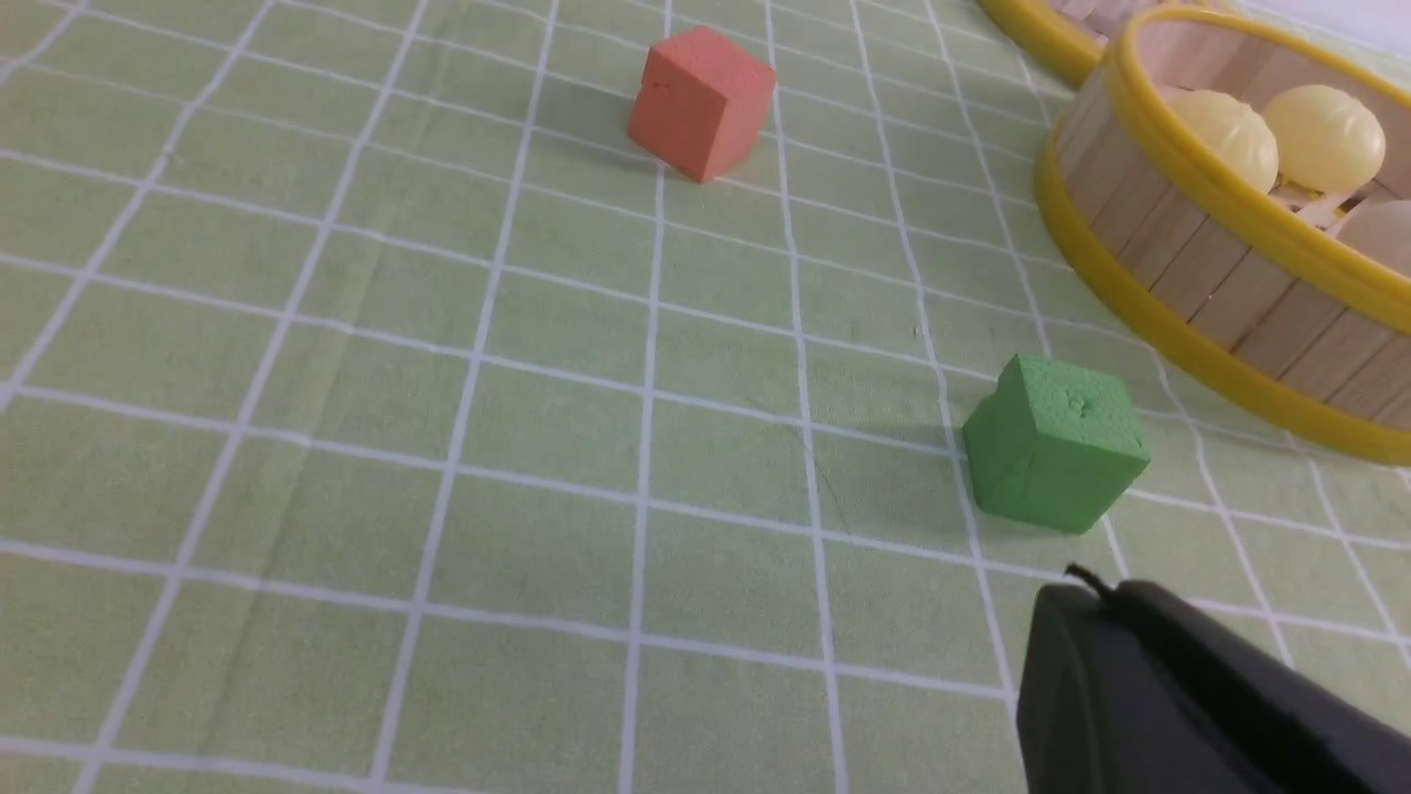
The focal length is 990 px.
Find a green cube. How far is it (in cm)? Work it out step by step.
Location: (1055, 459)
Edge pixels: (965, 422), (1145, 468)
Span in the image = √((1145 − 965)² + (468 − 422)²) = 186 px
True span ≈ 5.1 cm
Distance = focal length × true span / span in the image = 990 × 5.1 / 186 = 27.1 cm
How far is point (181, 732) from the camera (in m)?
0.18
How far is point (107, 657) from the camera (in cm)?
18.5
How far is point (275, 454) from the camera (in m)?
0.23
